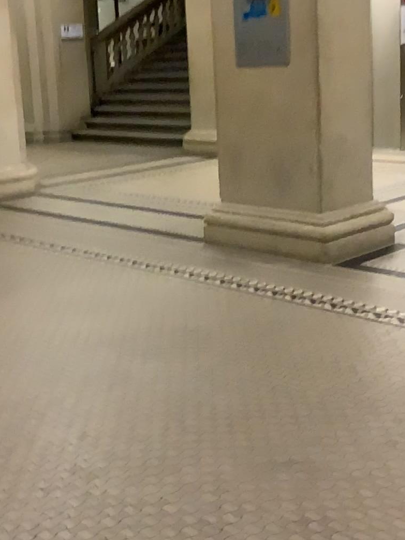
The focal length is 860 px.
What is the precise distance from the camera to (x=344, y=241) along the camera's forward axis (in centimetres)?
497

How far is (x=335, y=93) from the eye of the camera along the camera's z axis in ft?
15.9

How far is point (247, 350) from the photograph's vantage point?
11.8 feet

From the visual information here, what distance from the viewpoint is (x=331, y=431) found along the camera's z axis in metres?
2.86

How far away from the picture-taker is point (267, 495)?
8.15 ft

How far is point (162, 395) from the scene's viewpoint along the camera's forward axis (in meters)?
3.19

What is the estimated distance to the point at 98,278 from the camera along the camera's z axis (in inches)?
186

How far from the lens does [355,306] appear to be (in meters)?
4.14

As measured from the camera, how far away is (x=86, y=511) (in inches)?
95.5
